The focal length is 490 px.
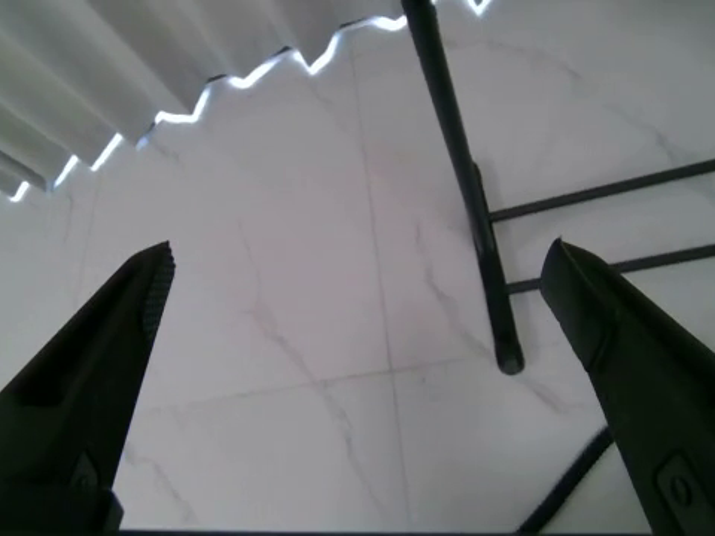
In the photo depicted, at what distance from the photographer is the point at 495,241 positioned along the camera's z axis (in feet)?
2.913

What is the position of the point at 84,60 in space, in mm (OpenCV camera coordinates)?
(-682, -520, 1153)

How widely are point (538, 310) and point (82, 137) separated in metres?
1.306

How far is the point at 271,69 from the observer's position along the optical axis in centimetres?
129.5

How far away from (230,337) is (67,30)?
2.710ft

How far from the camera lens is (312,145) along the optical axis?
3.772 ft

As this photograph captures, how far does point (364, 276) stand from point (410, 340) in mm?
162

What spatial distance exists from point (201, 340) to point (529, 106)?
0.831m

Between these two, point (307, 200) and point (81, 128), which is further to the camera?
point (81, 128)

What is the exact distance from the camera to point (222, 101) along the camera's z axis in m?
1.317

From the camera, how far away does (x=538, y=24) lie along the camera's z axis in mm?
1076

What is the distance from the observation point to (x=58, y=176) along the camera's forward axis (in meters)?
1.461

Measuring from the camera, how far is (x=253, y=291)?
103.4 centimetres

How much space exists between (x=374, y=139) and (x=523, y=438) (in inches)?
26.80

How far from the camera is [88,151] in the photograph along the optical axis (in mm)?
1388

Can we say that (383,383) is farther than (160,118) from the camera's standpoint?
No

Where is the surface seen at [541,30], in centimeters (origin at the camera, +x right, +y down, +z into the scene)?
(39.2, -50.9, 106.8)

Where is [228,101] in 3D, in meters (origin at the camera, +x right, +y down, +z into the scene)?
(-0.355, -0.458, 1.311)

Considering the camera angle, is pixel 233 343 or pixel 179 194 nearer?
pixel 233 343

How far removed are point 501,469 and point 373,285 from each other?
15.13 inches

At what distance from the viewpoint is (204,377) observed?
3.227 ft

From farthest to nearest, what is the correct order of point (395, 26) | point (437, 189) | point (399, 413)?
point (395, 26)
point (437, 189)
point (399, 413)

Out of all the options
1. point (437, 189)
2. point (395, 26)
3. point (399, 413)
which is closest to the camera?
point (399, 413)
